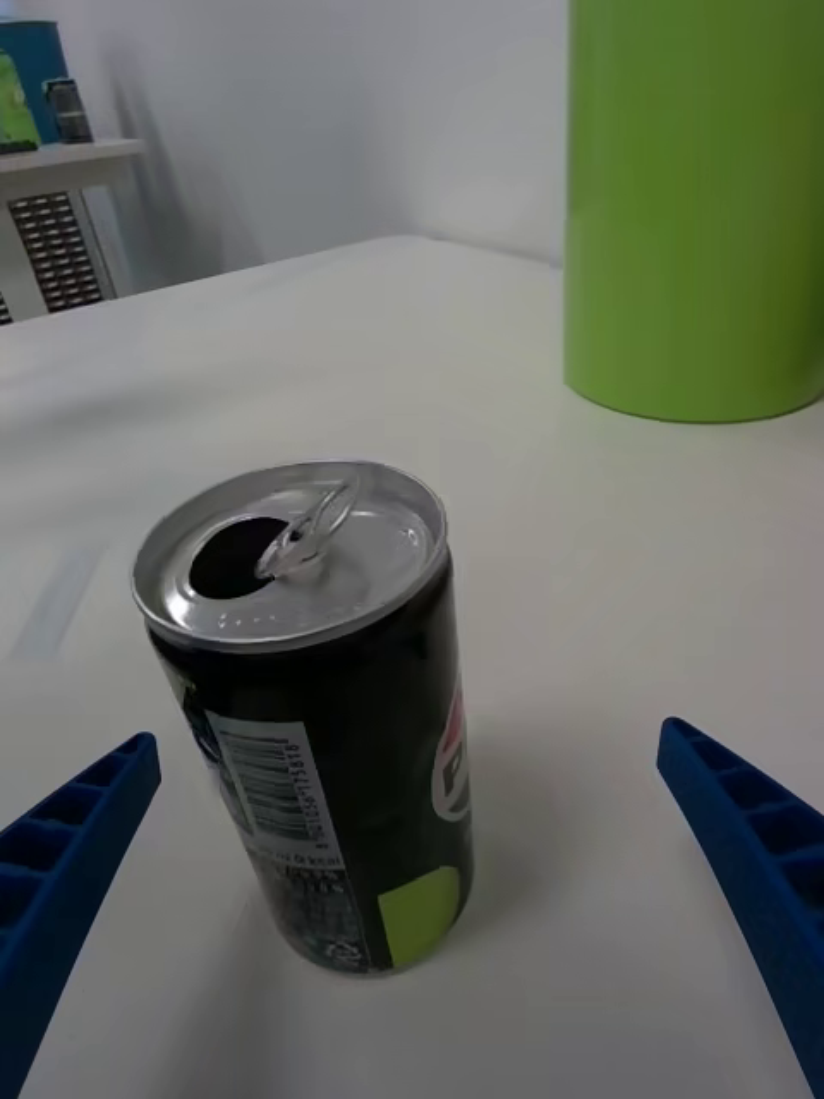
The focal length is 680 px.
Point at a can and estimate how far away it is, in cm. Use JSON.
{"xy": [309, 722], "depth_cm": 10.1}
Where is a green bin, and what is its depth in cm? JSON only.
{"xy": [696, 206], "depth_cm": 30.1}
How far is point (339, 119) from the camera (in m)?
0.874
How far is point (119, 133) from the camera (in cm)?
176.9
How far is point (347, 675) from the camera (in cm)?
9.9
